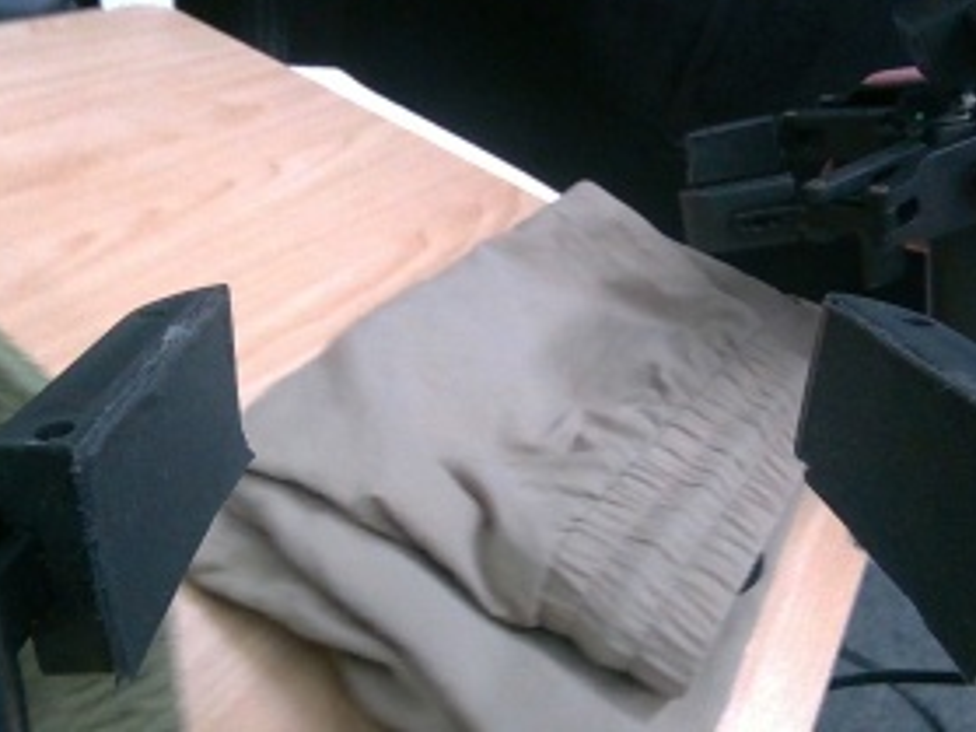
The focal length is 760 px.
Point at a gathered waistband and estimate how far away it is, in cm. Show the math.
Position in the image: (662, 499)
Opposite edges: (623, 469), (761, 544)
Size in pixels = √((761 - 623)² + (544 - 469)²) = 157 px
Actual size ≈ 4.8 cm
Distance = focal length · actual size / size in pixels = 760 · 4.8 / 157 = 23.2 cm
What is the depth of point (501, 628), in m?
0.216
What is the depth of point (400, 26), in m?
1.476
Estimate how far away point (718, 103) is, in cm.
111.8
